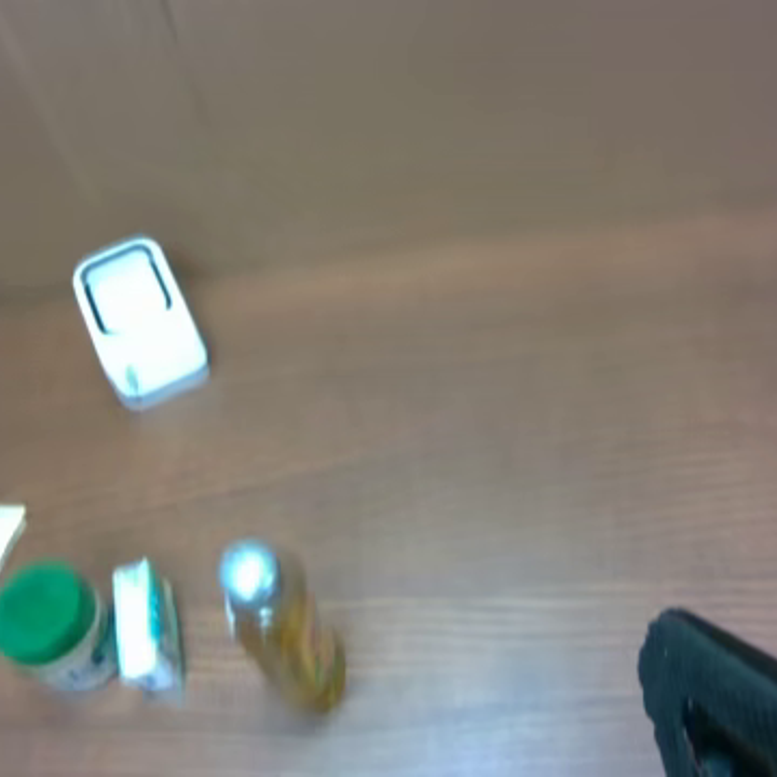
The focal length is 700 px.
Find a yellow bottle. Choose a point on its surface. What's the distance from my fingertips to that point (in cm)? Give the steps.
Where the fingertips would meet: at (307, 642), depth: about 9.5 cm
Yellow bottle: at (294, 646), depth: about 38.6 cm
Ahead = object depth - fingertip depth = 38.6 - 9.5 = 29.1 cm
Right of the fingertips: about -0.8 cm
Down from the fingertips: about 11.0 cm
Straight-line distance = sqrt(ahead^2 + right^2 + down^2) = sqrt(29.1^2 + (-0.8)^2 + 11.0^2) = 31.1 cm
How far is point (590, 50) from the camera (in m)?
0.557
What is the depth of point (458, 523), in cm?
51.6
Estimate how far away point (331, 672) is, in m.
0.439
